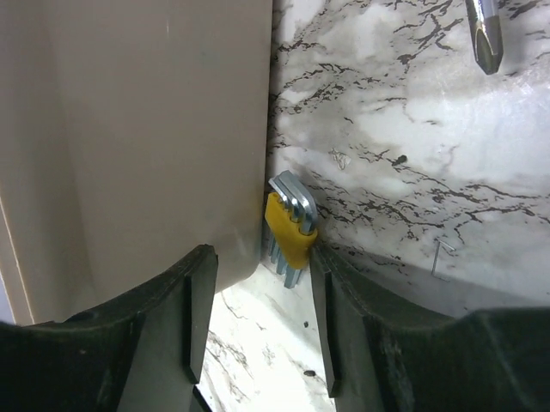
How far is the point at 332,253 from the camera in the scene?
0.411ft

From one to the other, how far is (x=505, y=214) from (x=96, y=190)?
0.405 ft

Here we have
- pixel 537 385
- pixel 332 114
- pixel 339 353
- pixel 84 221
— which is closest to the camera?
pixel 537 385

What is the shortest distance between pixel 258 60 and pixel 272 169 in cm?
5.2

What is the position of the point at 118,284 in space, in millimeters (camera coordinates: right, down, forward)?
(-61, 29, 129)

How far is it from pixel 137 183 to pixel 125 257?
29 millimetres

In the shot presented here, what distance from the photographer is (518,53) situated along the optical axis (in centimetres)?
8.1

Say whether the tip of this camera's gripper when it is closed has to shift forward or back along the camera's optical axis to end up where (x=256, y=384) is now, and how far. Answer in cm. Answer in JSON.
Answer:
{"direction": "forward", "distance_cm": 8.6}

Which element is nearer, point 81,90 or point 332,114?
point 81,90

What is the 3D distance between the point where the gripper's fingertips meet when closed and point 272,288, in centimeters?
5.3

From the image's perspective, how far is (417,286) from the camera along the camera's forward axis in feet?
0.381

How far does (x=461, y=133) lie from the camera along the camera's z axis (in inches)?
3.74

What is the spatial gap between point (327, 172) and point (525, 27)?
0.078m

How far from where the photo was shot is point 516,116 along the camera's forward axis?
0.275 feet

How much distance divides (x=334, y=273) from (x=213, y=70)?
0.087 metres

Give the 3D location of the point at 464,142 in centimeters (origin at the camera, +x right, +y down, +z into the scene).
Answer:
(5.3, -1.8, 9.5)

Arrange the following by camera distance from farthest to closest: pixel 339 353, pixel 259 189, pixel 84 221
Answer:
pixel 259 189
pixel 84 221
pixel 339 353

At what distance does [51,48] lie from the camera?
9.1cm

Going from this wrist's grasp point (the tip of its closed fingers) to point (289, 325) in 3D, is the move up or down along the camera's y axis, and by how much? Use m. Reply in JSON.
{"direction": "down", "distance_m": 0.046}

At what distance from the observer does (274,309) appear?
7.74 inches

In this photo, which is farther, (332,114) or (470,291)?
(332,114)

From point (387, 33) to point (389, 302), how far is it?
8.4 cm

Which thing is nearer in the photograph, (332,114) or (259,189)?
(332,114)

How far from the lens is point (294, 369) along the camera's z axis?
0.626ft

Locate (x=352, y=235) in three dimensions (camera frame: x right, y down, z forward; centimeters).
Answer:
(3.0, 1.1, 13.6)

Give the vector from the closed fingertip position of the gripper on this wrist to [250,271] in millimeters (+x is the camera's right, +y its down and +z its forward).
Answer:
(-8, 15, 34)

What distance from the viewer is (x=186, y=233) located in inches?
5.65
